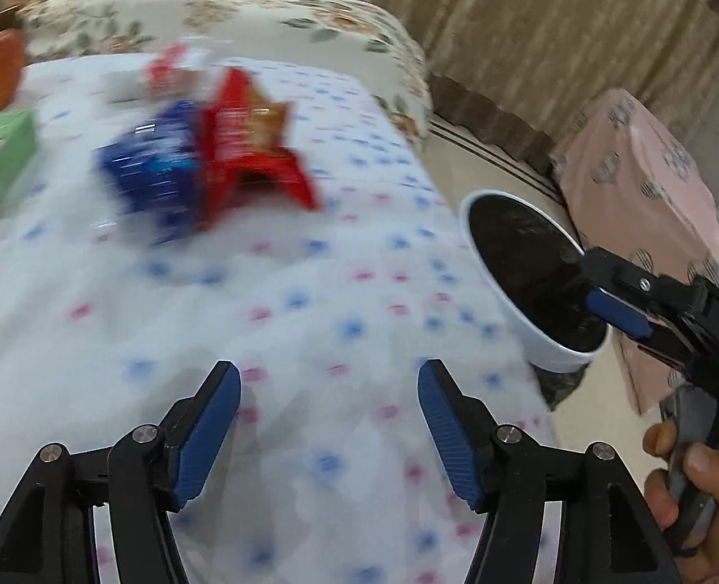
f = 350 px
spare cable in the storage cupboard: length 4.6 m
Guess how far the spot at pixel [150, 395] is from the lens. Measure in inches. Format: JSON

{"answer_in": 4.2}

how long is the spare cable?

4.6 m

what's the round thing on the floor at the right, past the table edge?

a white bin with a dark liner

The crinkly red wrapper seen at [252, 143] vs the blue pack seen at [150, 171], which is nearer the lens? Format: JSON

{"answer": "blue pack"}

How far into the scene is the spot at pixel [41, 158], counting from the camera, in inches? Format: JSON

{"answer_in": 5.7}

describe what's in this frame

A gripper reaches over a table with a white, pink-and-blue spotted cover holding a few shiny packets, with a lined bin on the floor to the right and a hand holding another gripper at the edge.

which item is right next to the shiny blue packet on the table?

a red and gold wrapper

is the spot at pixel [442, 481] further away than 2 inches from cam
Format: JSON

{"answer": true}

